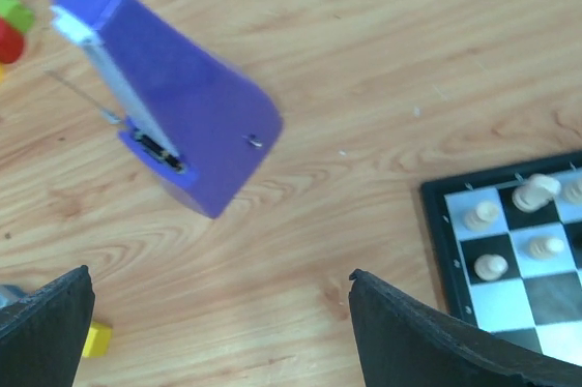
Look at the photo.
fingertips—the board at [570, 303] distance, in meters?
0.259 meters.

